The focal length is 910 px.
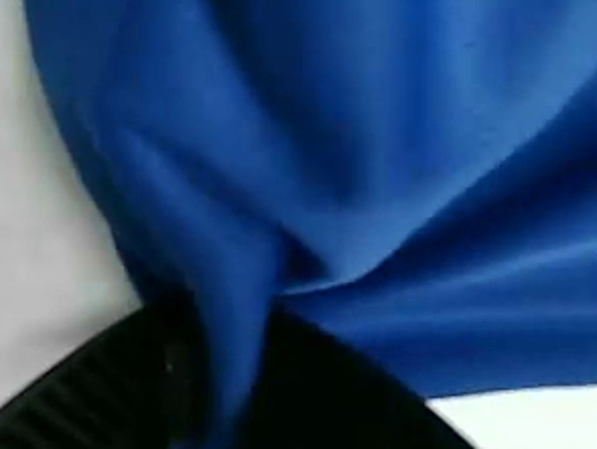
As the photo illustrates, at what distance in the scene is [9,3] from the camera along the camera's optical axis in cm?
10.5

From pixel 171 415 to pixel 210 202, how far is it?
28 mm

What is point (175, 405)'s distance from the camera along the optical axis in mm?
119

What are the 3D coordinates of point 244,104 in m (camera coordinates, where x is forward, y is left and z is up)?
(0.109, 0.006, 0.014)

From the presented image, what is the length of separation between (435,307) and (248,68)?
0.044 metres

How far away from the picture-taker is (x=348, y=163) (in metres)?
0.111

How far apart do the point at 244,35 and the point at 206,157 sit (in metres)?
0.016

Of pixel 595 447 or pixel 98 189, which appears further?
pixel 595 447

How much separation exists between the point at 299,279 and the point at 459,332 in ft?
0.085

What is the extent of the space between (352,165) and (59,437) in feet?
0.150

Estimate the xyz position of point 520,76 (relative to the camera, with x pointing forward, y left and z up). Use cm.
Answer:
(10.9, -2.6, 1.8)

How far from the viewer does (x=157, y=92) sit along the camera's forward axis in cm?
10.6

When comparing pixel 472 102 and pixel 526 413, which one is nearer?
pixel 472 102

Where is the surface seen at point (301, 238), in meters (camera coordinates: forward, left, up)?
(0.117, 0.000, -0.002)

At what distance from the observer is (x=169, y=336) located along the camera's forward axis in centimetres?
11.9

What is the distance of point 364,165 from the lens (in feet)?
0.363

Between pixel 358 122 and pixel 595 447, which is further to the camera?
pixel 595 447

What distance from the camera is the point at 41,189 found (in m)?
0.118

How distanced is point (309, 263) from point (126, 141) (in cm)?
2.9

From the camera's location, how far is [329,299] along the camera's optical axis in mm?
125

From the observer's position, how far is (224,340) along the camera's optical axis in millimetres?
120
